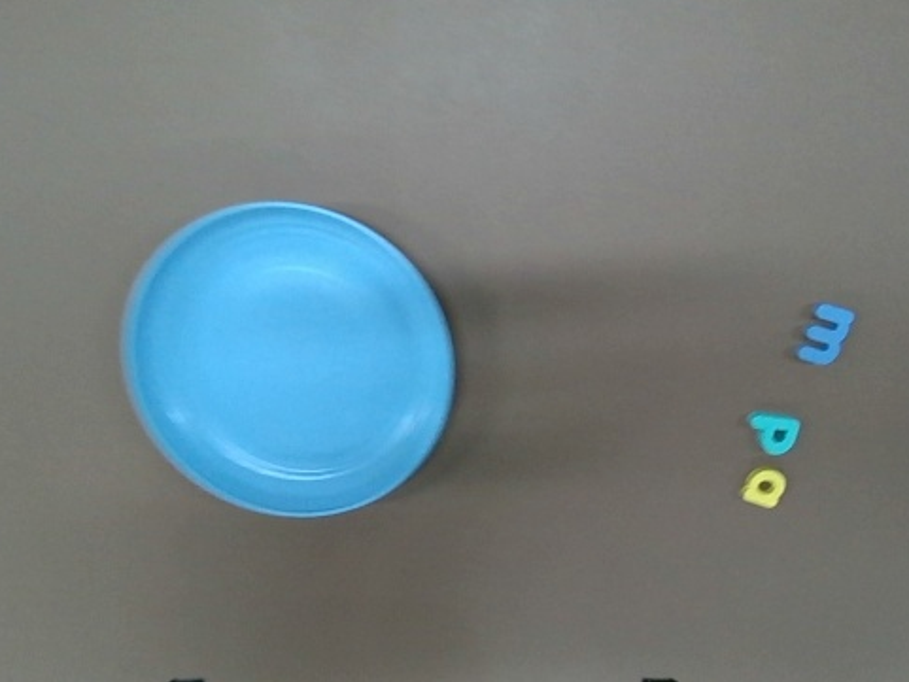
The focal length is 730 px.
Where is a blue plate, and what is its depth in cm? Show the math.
Position in the image: (288, 352)
Edges: (123, 358), (452, 358)
Size in pixels = 452 − 123 = 329 px
Real size ≈ 19.8 cm
Distance = focal length × real size ÷ size in pixels = 730 × 19.8 ÷ 329 = 43.9 cm
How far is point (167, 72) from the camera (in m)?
0.410
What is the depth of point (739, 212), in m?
0.432
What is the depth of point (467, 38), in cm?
40.3
